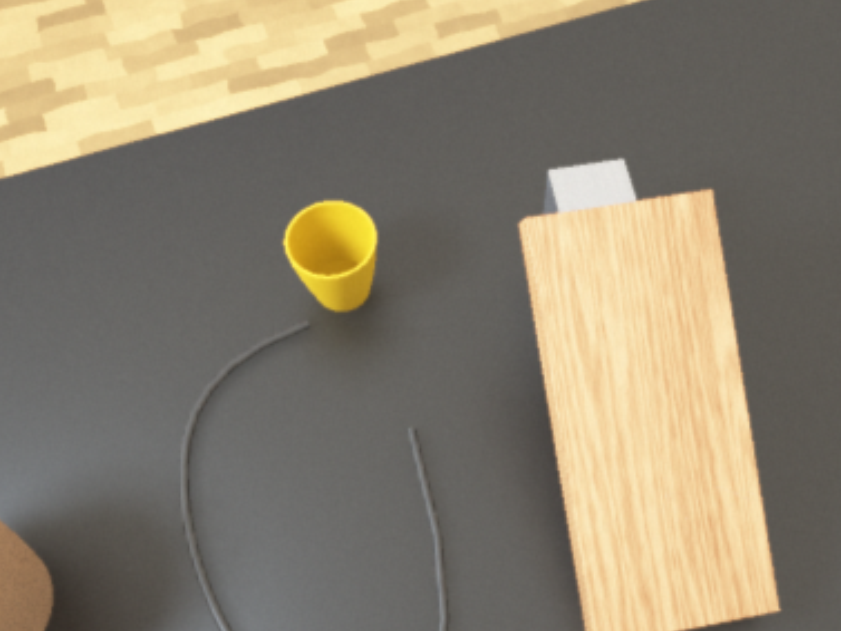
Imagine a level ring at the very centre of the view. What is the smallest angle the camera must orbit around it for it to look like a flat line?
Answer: 62°
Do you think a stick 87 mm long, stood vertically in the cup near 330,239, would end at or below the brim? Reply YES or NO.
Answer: NO
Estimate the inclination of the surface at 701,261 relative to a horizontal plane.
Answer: 27°
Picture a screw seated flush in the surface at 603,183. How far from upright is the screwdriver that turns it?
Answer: 0°
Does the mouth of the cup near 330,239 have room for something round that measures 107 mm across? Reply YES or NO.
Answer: NO
